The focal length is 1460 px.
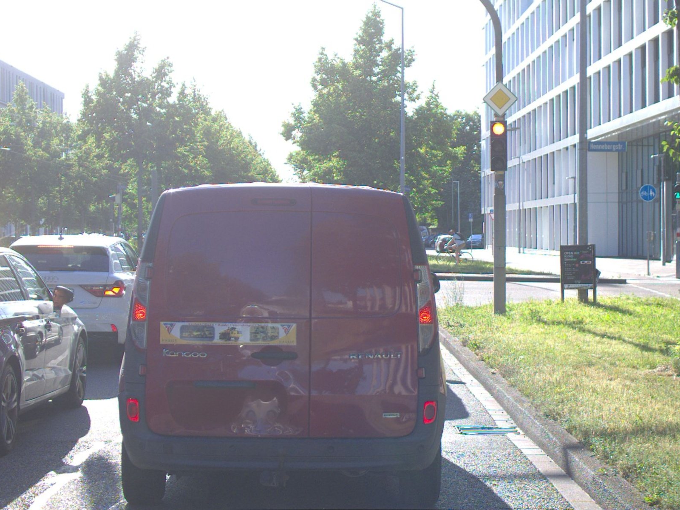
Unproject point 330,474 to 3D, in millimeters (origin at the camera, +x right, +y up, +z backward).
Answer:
(-49, -1102, -7375)

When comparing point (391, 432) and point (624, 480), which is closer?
point (391, 432)

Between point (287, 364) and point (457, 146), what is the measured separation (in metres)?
61.7

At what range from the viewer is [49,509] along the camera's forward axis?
7.88m

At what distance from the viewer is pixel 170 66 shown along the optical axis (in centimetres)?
6866

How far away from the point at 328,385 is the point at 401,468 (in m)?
0.56

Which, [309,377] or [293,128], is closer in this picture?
[309,377]

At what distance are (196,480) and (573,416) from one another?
383 centimetres

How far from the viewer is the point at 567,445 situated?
32.6 ft

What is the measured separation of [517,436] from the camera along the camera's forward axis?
37.4 feet

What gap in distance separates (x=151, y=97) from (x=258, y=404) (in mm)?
61473

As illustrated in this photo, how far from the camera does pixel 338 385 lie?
7.48 metres

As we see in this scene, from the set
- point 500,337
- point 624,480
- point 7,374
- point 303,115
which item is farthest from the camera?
point 303,115

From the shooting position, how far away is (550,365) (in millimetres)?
15061

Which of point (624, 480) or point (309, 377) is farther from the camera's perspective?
point (624, 480)

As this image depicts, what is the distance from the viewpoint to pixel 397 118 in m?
66.0

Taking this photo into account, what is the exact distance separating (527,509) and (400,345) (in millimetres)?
1407

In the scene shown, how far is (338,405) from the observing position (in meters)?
7.43

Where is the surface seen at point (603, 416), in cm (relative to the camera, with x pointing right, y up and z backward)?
(195, -119, -1074)

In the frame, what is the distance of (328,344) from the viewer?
7.47 metres

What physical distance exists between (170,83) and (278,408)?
62.3 metres

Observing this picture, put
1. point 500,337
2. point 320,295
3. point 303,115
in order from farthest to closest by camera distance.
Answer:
1. point 303,115
2. point 500,337
3. point 320,295

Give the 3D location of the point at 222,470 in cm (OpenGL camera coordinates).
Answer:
(-60, -108, -737)
